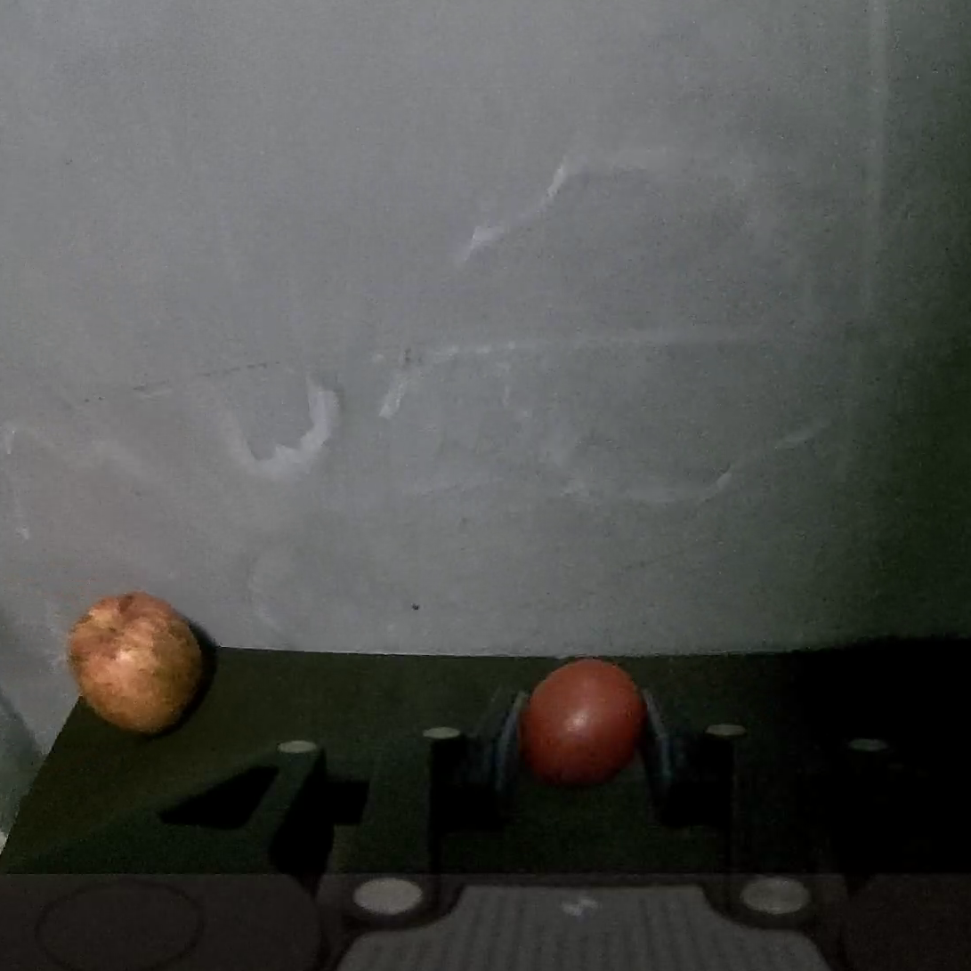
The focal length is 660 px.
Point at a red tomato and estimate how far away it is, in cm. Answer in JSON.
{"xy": [582, 720], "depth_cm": 14.2}
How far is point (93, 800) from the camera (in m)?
0.216
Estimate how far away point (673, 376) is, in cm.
20.8
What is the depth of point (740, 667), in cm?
26.3
